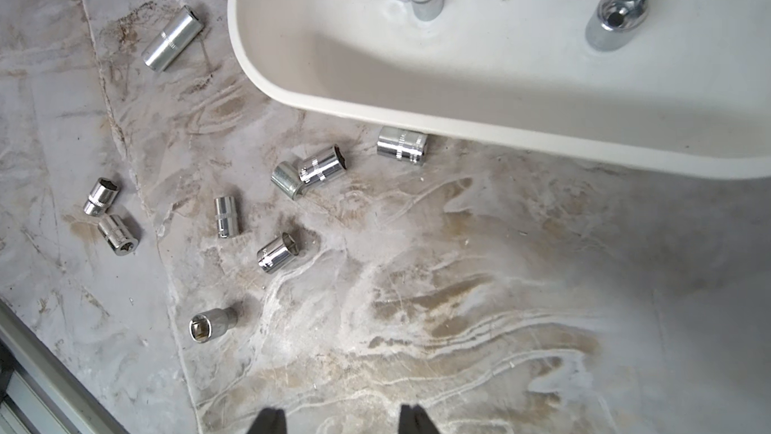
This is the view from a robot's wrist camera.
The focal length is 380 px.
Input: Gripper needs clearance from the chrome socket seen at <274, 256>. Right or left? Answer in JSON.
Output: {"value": "right"}
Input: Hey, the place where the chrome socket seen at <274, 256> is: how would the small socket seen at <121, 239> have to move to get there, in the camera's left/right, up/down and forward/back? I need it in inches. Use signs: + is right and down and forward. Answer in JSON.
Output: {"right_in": 4.7, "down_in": 0.2, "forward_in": -1.8}
